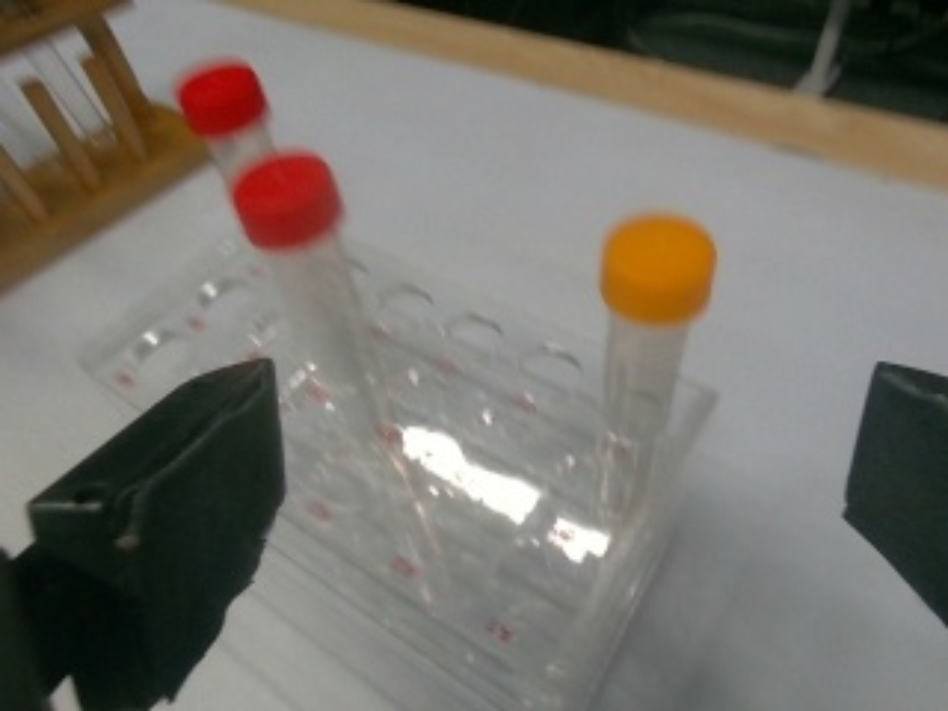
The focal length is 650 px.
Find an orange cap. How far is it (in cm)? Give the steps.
Pixel: (659, 259)
Endpoints: (602, 269), (712, 269)
Size in the image = 712 - 602 = 110 px
Actual size ≈ 1.9 cm
Distance = focal length * actual size / size in the image = 650 * 1.9 / 110 = 11.2 cm
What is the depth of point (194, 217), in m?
0.335
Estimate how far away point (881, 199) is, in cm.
30.7
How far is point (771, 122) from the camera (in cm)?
39.3
